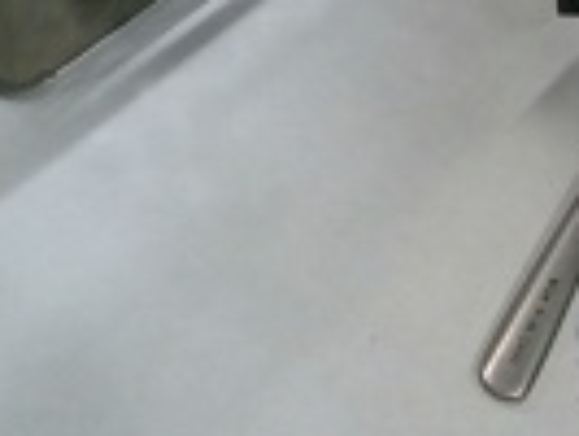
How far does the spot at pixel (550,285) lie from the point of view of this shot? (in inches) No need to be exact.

10 in

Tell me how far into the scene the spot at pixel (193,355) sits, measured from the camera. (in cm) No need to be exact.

23 cm

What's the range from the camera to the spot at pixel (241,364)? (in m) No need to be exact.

0.23 m

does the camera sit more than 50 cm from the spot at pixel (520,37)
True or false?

false

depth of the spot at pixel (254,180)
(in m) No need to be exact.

0.26 m

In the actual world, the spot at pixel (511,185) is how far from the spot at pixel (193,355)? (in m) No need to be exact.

0.11 m

